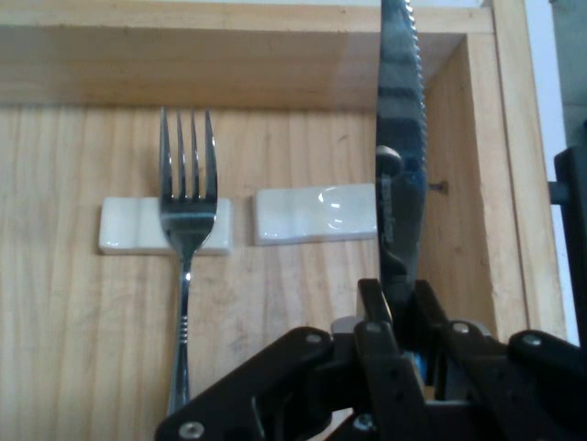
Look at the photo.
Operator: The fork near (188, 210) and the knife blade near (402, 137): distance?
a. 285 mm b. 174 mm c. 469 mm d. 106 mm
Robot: b
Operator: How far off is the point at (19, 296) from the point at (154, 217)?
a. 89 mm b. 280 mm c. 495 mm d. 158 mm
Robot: a
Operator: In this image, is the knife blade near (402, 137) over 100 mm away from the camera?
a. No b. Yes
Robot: b
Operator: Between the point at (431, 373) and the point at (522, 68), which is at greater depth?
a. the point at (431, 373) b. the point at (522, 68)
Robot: b
